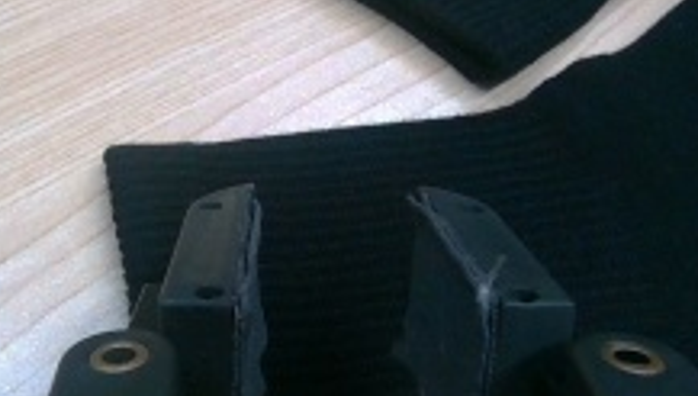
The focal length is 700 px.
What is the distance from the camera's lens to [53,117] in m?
0.150

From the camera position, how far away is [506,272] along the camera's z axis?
0.082 metres

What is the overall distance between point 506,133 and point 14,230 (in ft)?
0.353

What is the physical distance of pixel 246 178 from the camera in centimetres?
14.1

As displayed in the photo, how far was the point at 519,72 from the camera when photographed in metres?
0.176

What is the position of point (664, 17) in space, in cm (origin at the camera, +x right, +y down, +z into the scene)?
(8.1, -4.7, 19.4)

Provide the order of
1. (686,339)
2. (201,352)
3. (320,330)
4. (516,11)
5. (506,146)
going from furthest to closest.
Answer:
(516,11), (506,146), (686,339), (320,330), (201,352)

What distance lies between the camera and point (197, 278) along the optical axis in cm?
7.7

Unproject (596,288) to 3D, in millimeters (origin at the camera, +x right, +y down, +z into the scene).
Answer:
(46, 17, 136)

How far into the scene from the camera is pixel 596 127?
0.167m

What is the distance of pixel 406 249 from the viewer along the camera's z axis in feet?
0.428

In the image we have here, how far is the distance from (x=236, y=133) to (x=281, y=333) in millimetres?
53

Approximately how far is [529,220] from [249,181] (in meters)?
0.058

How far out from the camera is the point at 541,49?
0.586 ft

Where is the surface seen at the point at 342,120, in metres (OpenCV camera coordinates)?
(-0.002, -0.017, 0.160)

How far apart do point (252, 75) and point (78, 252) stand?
0.194ft

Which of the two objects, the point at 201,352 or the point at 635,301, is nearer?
the point at 201,352

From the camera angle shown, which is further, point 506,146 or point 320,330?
point 506,146

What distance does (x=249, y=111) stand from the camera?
0.158 metres

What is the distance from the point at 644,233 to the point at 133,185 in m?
0.105

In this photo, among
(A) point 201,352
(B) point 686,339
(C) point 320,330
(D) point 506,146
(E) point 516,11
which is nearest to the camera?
(A) point 201,352

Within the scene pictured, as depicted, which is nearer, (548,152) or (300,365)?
(300,365)
